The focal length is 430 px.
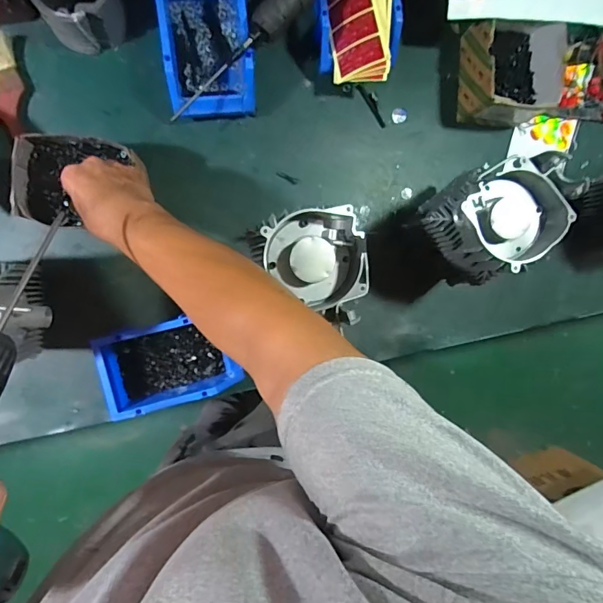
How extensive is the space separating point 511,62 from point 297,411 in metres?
0.691

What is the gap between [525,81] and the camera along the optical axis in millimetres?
680

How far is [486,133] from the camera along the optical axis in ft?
2.342

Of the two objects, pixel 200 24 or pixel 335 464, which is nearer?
pixel 335 464

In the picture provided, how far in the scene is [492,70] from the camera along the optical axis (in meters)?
0.602

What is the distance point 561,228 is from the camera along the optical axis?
20.08 inches

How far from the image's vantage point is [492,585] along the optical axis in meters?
0.155

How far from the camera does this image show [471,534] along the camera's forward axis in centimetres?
17.0

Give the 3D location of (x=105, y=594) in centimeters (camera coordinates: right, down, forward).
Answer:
(-10.9, 16.3, 23.8)

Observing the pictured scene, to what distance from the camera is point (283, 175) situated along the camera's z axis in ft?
2.173

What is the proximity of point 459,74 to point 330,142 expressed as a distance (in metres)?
0.239

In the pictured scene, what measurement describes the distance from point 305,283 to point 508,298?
1.335 ft

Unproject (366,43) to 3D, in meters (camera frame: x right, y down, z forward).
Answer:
(0.089, -0.354, 0.588)

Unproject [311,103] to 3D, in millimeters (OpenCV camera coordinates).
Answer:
(16, -307, 662)

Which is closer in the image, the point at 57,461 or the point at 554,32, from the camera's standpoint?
the point at 554,32

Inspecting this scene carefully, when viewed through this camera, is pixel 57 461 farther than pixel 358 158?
Yes

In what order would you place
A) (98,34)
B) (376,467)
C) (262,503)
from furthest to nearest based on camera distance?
1. (98,34)
2. (262,503)
3. (376,467)

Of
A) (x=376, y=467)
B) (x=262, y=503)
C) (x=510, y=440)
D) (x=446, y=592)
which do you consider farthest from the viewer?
(x=510, y=440)

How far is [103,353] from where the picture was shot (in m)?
0.567

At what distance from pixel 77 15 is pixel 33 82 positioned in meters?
0.126

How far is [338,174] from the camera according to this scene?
671 mm

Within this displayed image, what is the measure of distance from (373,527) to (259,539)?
0.068 meters

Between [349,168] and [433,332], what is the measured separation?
30.4cm
